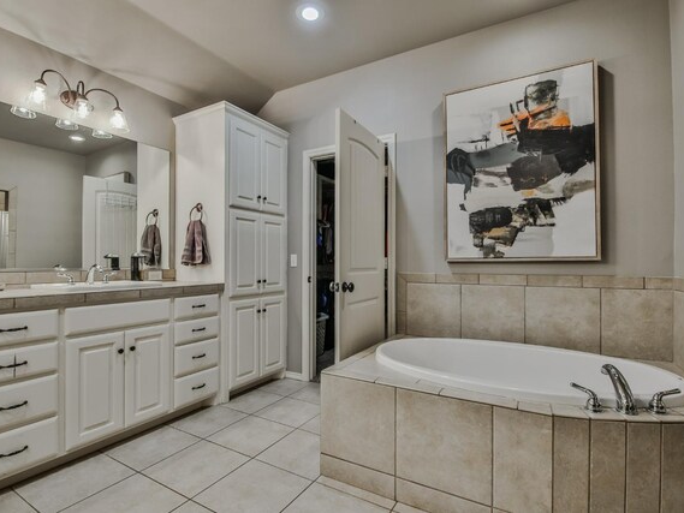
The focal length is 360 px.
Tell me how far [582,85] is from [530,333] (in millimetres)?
1522

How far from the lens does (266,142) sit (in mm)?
3092

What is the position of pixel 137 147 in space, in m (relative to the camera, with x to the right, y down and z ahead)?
(-1.60, -0.86, 2.80)

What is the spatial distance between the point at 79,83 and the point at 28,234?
1076 mm

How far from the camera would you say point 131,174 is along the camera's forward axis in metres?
2.76

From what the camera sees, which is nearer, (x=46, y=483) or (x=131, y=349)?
(x=46, y=483)

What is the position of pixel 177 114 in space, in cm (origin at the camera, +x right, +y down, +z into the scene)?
(-143, -123, 309)

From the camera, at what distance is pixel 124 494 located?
5.34 feet

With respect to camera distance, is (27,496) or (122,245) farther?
(122,245)

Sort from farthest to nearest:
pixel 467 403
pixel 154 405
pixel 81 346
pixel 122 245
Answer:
pixel 122 245, pixel 154 405, pixel 81 346, pixel 467 403

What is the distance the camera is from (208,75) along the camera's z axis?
2895 millimetres

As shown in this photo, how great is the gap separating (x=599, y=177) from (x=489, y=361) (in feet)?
4.10

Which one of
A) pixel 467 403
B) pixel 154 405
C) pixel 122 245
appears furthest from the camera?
pixel 122 245

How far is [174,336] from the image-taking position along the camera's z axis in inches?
93.4

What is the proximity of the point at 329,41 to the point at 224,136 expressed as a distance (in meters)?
1.04

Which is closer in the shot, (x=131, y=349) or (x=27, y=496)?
(x=27, y=496)

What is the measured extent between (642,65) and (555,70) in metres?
0.43

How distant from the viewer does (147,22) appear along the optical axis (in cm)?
229

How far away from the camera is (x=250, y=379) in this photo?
2.90 meters

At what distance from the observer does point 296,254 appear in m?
3.27

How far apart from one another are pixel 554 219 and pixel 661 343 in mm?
872

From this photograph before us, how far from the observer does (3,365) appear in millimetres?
1594

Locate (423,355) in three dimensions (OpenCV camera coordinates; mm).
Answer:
(525, 634, 2324)
